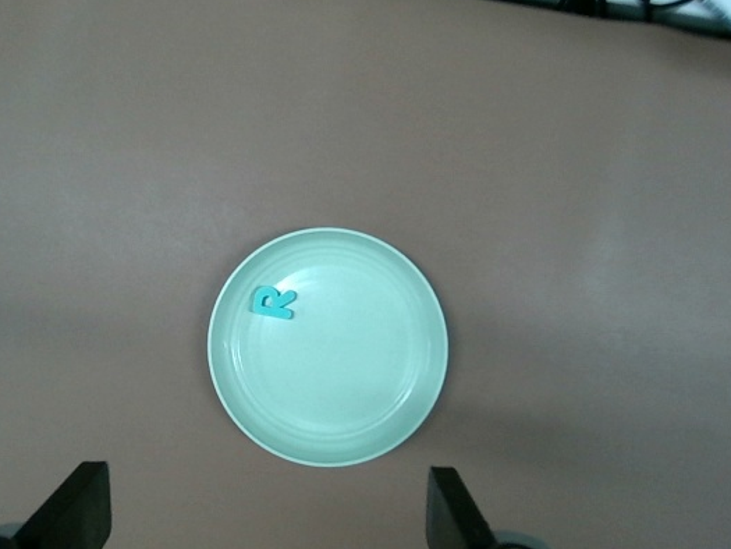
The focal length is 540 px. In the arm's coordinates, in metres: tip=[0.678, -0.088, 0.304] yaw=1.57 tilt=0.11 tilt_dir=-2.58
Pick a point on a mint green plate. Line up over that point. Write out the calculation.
Mint green plate: at (329, 339)
Where the gripper would land: (314, 362)
Offset right in the image: about 0.014 m
Offset up in the image: about 0.020 m
Image right, in the arm's axes = (cos(yaw), sin(yaw)) = (cos(1.57), sin(1.57)) = (0.001, 1.000)
Image up, in the arm's axes = (-sin(yaw), cos(yaw)) = (-1.000, 0.001)
Move = offset right * image right + offset up * image up = 0.014 * (0.001, 1.000) + 0.020 * (-1.000, 0.001) = (-0.020, 0.014) m
Target = tip + move = (0.678, -0.088) + (-0.020, 0.014) = (0.658, -0.074) m
Distance to move = sqrt((-0.020)^2 + 0.014^2) = 0.024 m
Lined up to begin with (within 0.02 m)? 0.024 >= 0.02, so no
